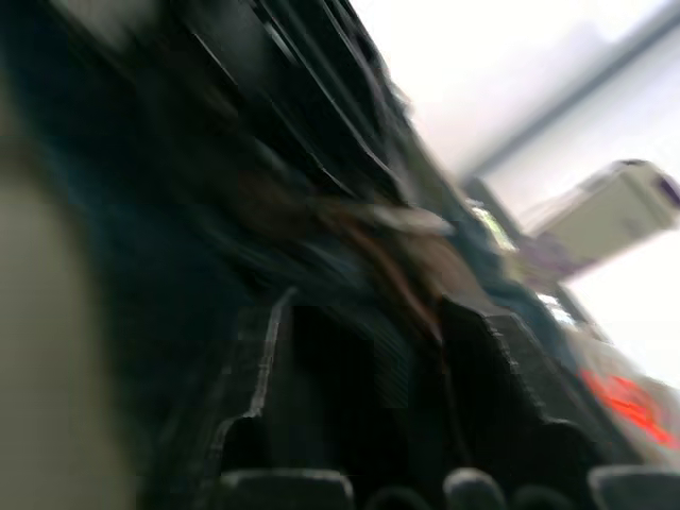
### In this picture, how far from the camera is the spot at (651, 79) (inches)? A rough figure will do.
32 inches

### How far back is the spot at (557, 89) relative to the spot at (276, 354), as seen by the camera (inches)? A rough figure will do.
31 inches

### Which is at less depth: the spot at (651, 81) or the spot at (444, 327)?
The spot at (444, 327)

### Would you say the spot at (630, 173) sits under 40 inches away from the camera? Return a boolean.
True

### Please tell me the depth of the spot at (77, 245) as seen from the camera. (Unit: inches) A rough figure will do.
3 inches

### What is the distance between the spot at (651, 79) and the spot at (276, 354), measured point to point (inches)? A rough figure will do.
41 inches

